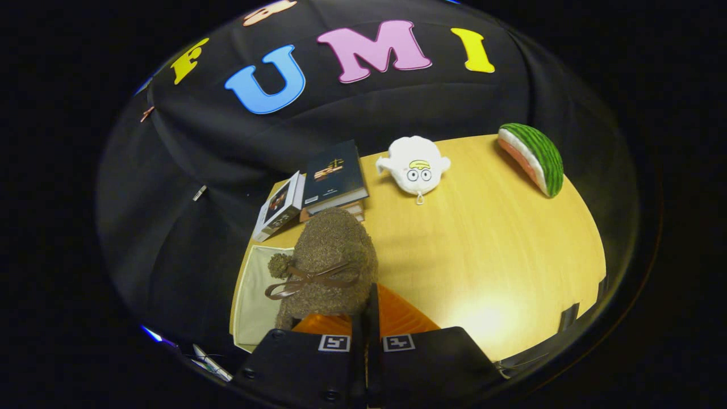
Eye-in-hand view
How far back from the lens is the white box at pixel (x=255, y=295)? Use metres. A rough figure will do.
0.28 m from the camera.
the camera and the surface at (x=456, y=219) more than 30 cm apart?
Yep
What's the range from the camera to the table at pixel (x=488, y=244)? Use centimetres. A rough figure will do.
34 cm from the camera.
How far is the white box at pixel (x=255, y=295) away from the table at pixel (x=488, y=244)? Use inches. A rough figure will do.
It comes to 20 in.
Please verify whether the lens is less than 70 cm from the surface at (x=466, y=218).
Yep
